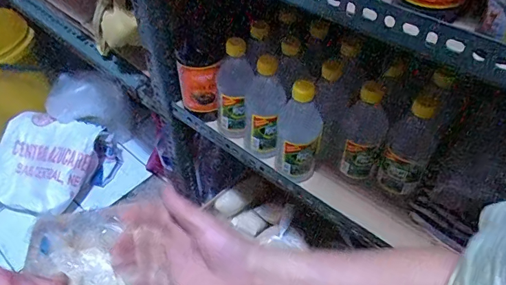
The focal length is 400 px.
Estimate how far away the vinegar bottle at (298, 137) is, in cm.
58.3
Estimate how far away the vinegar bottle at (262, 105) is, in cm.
61.5
